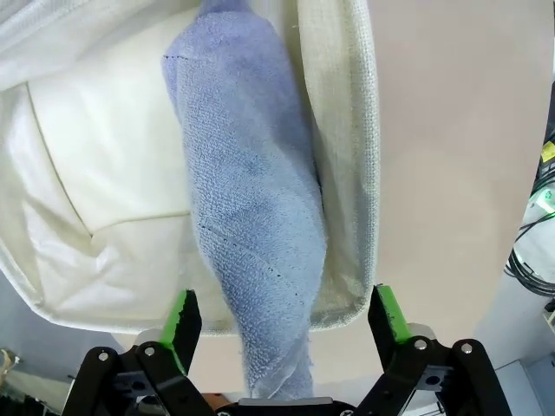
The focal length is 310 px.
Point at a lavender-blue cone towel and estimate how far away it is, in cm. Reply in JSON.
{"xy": [228, 73], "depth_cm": 16.4}
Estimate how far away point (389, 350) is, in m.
0.102
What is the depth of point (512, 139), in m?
0.264
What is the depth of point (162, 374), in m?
0.082
